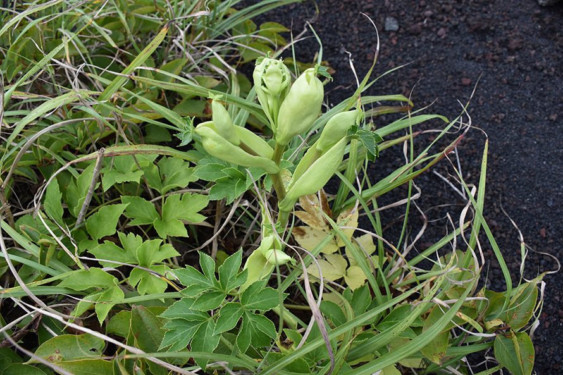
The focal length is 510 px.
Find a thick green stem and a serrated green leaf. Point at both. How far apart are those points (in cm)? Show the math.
Thick green stem: at (279, 182), depth ≈ 55.9 cm
Serrated green leaf: at (69, 348), depth ≈ 56.1 cm
Gap in the image plane ≈ 29.5 cm
Depth gap = 56.1 − 55.9 = 0.2 cm
Distance = √(gap in the image plane² + depth gap²) = √(29.5² + 0.2²) = 29.5 cm
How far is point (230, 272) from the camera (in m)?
0.527
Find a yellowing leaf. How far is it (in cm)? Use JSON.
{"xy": [313, 239], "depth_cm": 69.3}
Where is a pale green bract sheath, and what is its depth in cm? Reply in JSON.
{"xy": [231, 150], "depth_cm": 49.8}
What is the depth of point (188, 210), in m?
0.657
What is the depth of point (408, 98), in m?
0.971
